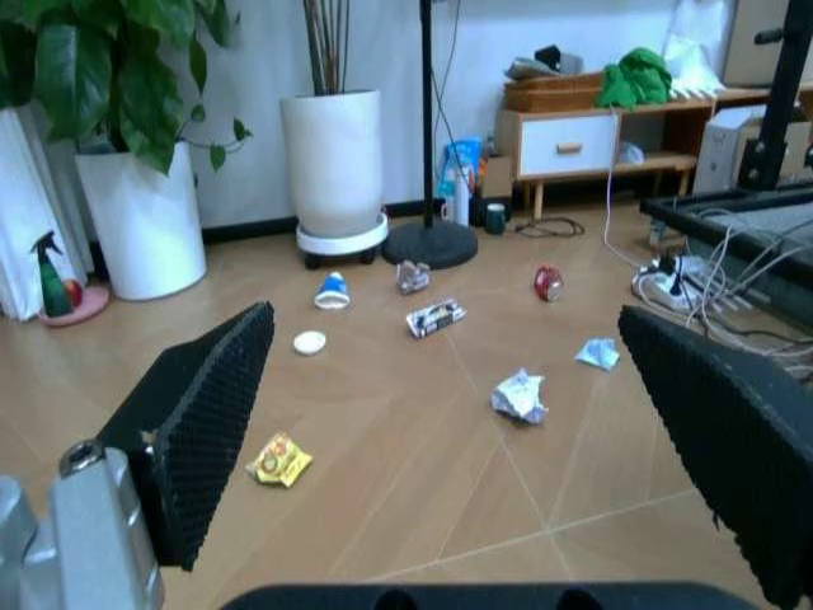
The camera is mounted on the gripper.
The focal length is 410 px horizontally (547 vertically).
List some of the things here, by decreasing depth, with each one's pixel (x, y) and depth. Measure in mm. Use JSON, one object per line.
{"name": "green cloth", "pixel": [642, 76], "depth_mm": 1909}
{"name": "wooden cabinet", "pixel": [544, 148], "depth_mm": 1875}
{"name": "white plant pot", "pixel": [334, 146], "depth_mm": 1493}
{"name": "white plant pot", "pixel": [146, 221], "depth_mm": 1448}
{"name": "green spray bottle", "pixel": [56, 299], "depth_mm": 1381}
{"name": "red crushed can", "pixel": [548, 280], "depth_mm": 1367}
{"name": "crumpled candy bar wrapper", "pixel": [423, 322], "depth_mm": 1240}
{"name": "white round lid", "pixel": [309, 342], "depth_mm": 1202}
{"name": "light blue paper scrap", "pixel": [602, 353], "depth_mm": 1077}
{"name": "crumpled candy bar wrapper", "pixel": [517, 395], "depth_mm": 915}
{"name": "yellow snack wrapper", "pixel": [281, 460], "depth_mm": 856}

